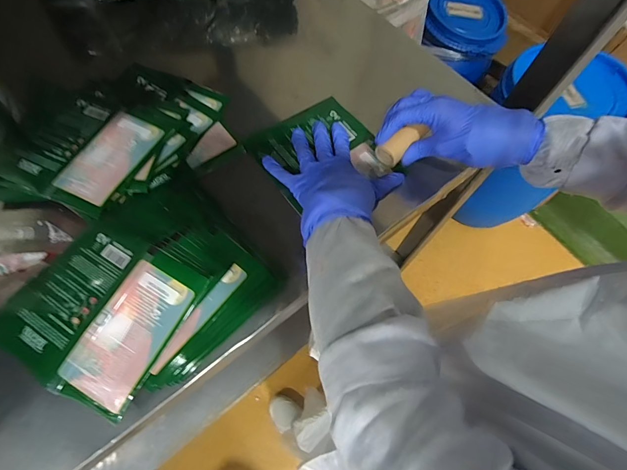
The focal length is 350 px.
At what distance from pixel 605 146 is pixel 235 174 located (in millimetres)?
359

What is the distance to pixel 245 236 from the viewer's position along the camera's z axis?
0.360 m

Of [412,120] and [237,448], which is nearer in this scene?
[412,120]

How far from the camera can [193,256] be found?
1.036 ft

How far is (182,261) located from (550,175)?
1.170ft

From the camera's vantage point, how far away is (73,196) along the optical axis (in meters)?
0.349

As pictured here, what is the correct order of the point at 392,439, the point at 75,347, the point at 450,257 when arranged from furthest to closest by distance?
1. the point at 450,257
2. the point at 75,347
3. the point at 392,439

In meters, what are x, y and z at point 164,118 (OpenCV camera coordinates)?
(-0.177, -0.139, 0.410)

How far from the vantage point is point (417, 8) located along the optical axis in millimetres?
796

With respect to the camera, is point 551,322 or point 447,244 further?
point 447,244

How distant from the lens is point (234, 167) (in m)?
0.408

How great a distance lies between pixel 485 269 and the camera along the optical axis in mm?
1366

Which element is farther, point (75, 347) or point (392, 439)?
point (75, 347)

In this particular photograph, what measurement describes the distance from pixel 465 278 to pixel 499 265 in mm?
152

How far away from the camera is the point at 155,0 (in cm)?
52.5

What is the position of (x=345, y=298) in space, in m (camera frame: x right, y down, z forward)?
(0.023, 0.046, 0.252)

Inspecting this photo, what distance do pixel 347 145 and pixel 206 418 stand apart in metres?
0.658

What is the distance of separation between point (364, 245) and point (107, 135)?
0.318 m

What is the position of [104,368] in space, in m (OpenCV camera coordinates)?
(-0.173, 0.111, 0.279)

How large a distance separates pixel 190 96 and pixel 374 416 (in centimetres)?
42.8

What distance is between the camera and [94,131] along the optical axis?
0.391m

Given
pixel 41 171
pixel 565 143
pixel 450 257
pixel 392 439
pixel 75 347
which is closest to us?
pixel 392 439

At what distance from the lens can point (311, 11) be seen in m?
0.647
